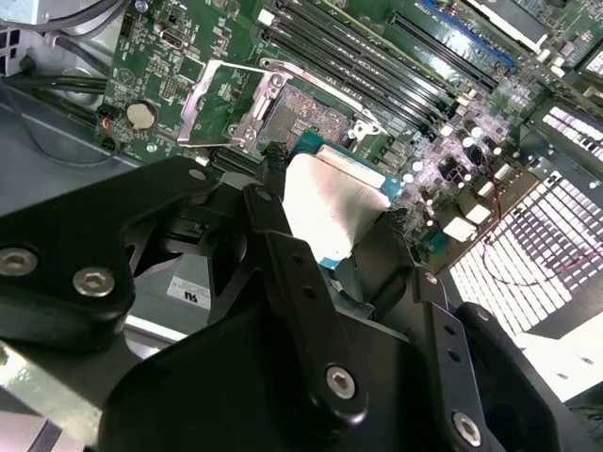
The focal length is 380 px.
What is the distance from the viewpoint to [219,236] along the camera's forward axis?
10.7cm

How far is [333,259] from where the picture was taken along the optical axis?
0.165 meters

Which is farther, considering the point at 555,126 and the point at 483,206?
the point at 483,206

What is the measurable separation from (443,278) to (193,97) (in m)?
0.245

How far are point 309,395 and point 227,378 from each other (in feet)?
0.046

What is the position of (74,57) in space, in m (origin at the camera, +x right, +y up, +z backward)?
(-0.169, 0.125, -0.278)

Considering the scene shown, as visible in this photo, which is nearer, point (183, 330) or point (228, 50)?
point (183, 330)

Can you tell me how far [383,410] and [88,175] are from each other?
27.1 centimetres

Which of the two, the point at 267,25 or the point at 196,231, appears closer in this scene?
the point at 196,231

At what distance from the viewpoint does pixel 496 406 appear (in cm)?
9.2

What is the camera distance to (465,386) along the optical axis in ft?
0.247

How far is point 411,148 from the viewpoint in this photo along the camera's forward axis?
0.972 ft

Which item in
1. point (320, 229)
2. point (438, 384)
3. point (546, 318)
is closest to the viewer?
point (438, 384)

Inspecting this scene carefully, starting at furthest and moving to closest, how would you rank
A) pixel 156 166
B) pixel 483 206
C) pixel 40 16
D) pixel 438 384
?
pixel 483 206
pixel 40 16
pixel 156 166
pixel 438 384

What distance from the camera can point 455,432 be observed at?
63 millimetres

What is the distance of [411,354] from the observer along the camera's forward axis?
0.087 m

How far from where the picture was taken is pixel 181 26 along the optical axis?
0.818 feet

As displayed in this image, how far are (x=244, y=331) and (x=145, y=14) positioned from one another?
0.254 metres

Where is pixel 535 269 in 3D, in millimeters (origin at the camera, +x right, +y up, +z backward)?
(156, -30, -245)

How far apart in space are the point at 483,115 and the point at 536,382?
0.239 m

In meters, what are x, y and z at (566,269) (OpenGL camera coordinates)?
(0.162, -0.028, -0.225)

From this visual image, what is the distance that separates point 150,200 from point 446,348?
0.075m

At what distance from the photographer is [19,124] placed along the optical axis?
0.268 metres
